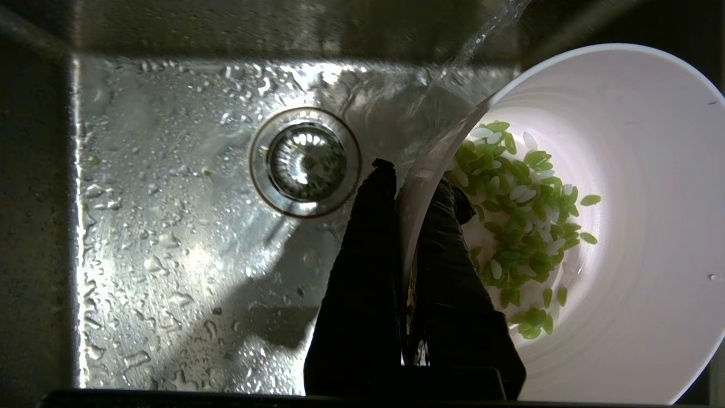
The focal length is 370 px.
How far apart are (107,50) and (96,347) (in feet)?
1.044

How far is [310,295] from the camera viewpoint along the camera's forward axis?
41.2 cm

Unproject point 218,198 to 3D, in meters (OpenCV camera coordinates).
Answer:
(-0.160, -0.012, 0.411)

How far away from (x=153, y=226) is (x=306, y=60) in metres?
0.249

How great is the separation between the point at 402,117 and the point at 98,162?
333 mm

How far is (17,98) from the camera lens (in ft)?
1.108

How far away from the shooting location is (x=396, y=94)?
41.7 centimetres

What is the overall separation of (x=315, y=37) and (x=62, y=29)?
239 mm

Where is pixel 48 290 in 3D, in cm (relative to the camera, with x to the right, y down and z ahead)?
(-30.8, 8.0, 36.3)

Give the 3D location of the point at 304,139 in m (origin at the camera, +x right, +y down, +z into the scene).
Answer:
(-0.066, -0.079, 0.419)

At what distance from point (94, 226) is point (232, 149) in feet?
0.553

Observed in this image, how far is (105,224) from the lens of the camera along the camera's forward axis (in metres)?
0.401

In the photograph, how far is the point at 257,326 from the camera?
1.355 ft

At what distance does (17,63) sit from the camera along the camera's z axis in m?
0.334

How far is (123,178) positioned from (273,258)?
18.4cm

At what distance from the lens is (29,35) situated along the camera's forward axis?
34.2cm

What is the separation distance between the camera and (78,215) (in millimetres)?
395

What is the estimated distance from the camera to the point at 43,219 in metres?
0.360
